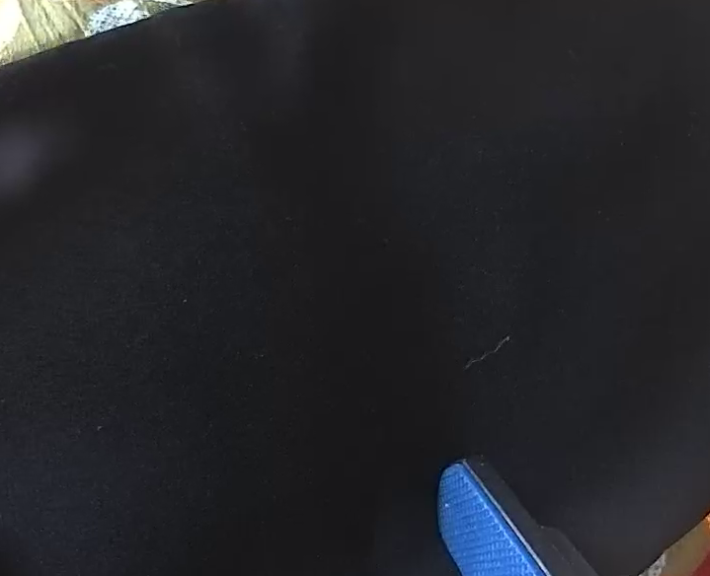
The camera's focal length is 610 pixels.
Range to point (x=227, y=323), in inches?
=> Roughly 4.5 inches.
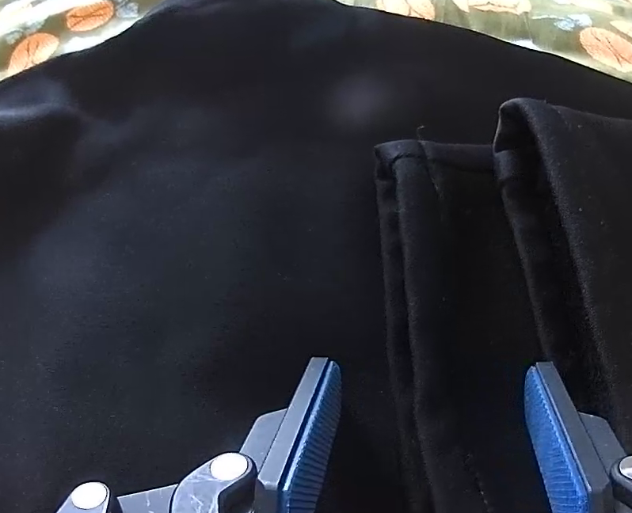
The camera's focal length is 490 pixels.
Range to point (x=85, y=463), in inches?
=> Roughly 4.3 inches.
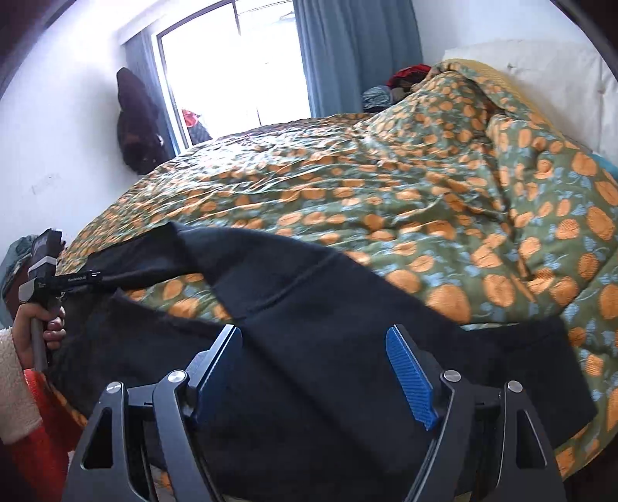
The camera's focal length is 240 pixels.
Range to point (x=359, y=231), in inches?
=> Roughly 14.9 inches.
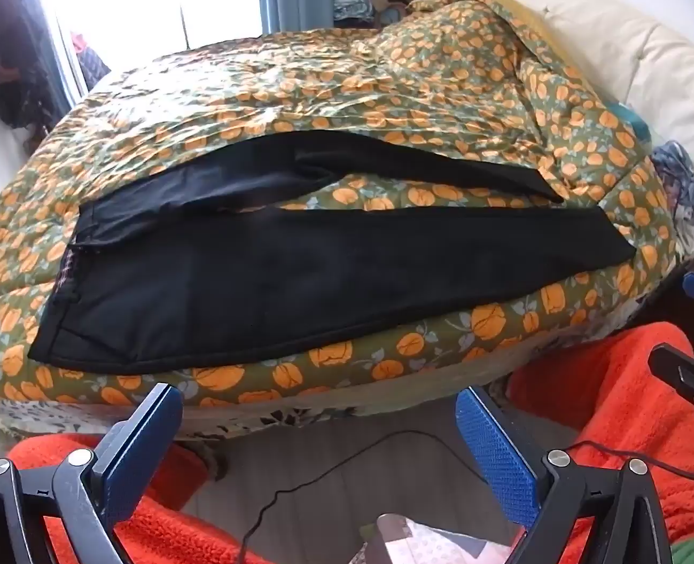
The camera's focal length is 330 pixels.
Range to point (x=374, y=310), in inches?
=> Roughly 13.7 inches.
